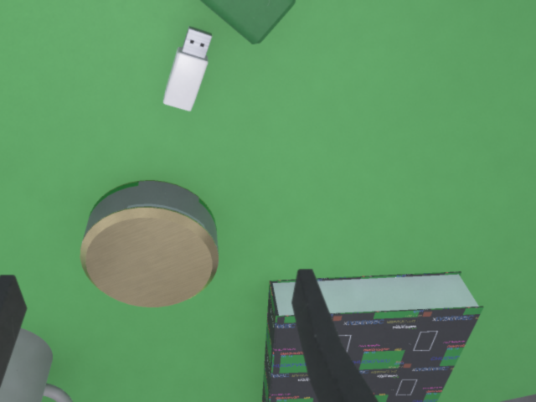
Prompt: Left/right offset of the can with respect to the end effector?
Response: left by 1.5 cm

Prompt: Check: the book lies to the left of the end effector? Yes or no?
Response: no

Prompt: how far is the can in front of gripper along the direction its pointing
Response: 10.9 cm

